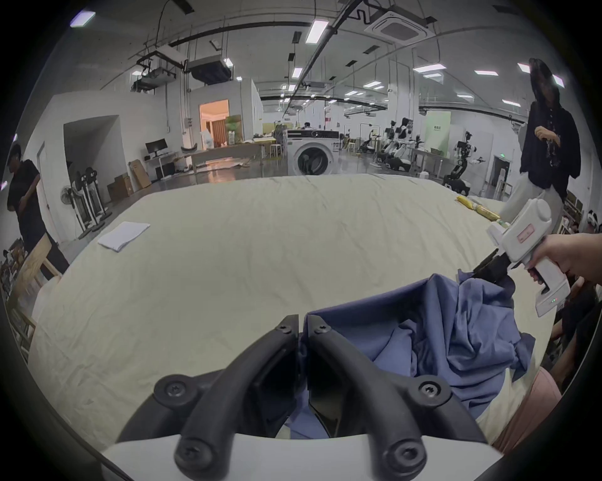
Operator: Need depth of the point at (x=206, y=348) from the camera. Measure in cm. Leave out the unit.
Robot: 18.2
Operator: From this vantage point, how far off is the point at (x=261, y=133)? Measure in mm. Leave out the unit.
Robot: 6015
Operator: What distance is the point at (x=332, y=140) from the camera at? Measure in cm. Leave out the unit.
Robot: 174.1
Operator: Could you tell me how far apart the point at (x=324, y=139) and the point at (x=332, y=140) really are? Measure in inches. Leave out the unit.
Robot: 4.0
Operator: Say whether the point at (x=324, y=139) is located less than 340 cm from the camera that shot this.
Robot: yes
